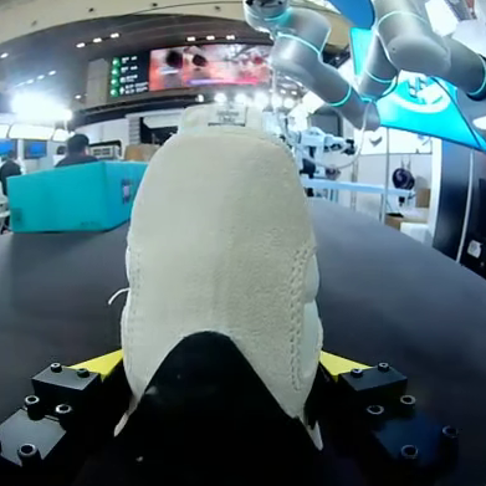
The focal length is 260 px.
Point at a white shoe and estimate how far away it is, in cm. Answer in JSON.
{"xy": [221, 261], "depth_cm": 7.0}
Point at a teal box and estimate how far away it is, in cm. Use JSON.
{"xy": [87, 197], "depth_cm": 47.1}
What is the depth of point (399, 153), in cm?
295.6
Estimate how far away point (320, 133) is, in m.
2.686
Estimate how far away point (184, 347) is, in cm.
6.6
